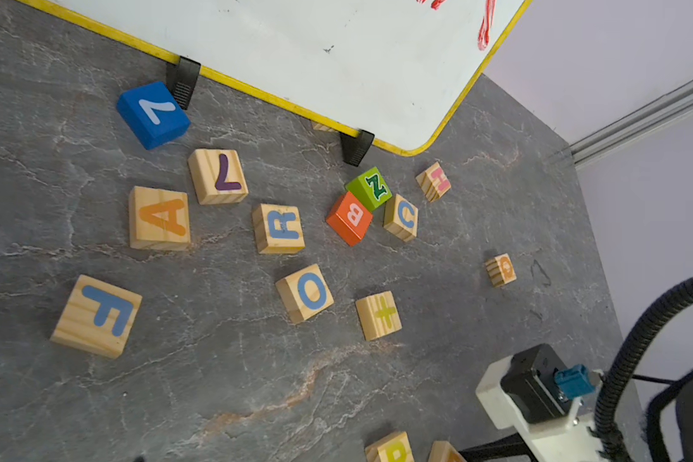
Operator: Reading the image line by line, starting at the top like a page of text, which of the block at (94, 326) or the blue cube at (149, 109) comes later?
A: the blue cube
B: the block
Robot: B
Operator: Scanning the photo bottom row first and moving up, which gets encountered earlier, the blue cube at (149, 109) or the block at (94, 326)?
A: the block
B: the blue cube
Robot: A
